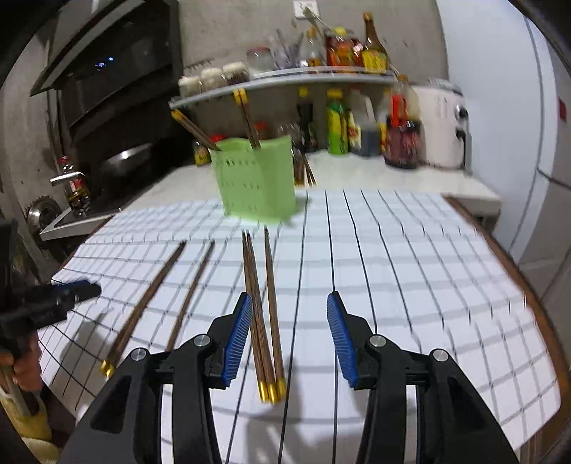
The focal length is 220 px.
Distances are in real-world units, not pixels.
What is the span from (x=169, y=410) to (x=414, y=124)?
2.501 ft

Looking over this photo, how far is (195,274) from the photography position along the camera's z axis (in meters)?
0.29

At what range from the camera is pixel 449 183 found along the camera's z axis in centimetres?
48.5

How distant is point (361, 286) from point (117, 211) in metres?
0.75

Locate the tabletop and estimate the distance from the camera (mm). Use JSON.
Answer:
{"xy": [393, 175], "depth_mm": 538}

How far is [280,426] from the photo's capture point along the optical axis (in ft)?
0.42

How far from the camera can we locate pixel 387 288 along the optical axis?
23.1cm

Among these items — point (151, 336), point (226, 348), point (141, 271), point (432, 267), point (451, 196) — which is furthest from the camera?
point (451, 196)

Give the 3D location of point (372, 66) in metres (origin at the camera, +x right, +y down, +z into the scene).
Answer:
(0.270, -0.571, 0.497)

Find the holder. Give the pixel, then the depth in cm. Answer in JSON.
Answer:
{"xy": [256, 180], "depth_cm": 33.8}

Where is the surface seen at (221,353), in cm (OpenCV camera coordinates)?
(-2.5, 4.0, 7.2)

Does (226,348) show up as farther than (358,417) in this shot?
No

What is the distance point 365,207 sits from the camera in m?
0.39

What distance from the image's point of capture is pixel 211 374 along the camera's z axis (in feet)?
0.20

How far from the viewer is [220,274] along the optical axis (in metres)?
0.28

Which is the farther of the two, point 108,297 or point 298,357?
point 108,297

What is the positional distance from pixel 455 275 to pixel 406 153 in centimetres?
44.9

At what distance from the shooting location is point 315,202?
43.1 centimetres

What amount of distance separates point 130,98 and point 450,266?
4.100 ft
